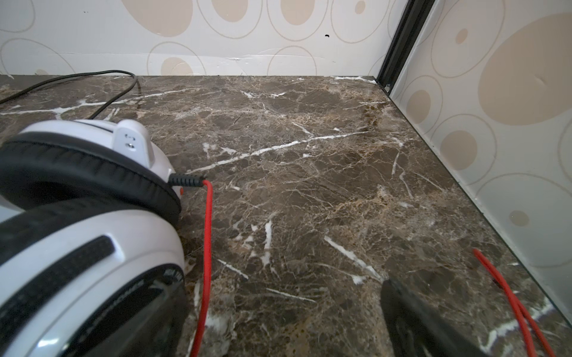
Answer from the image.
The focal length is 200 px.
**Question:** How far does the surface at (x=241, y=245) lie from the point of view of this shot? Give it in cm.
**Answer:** 17.9

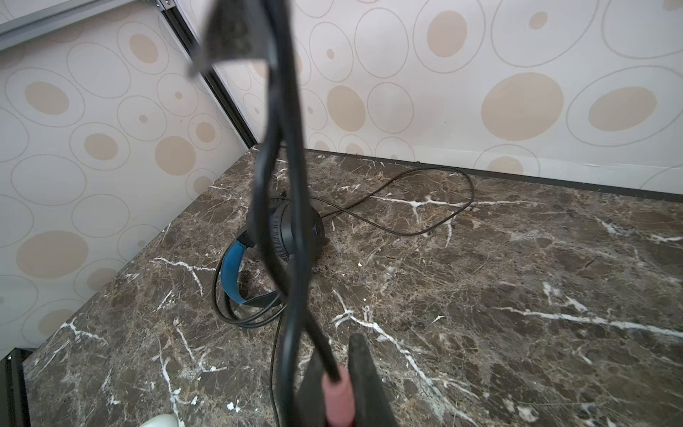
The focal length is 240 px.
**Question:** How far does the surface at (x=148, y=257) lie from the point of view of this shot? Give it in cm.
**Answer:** 59.4

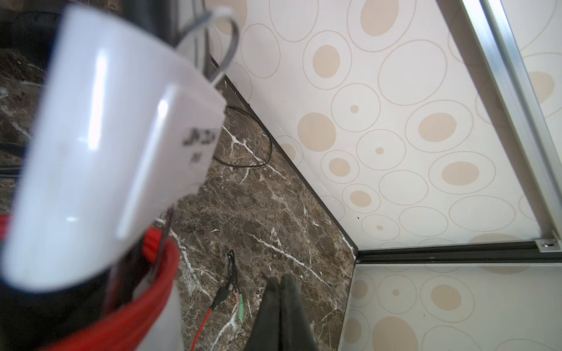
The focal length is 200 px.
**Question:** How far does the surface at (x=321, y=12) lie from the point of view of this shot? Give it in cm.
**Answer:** 36.5

